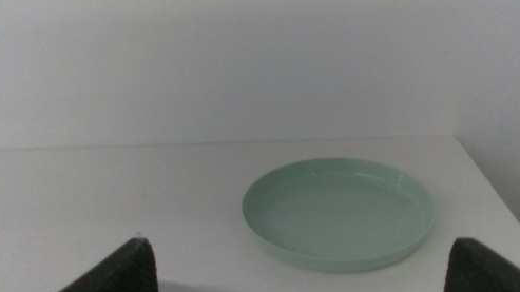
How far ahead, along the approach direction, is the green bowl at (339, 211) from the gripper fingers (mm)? 340 millimetres
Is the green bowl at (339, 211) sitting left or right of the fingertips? right
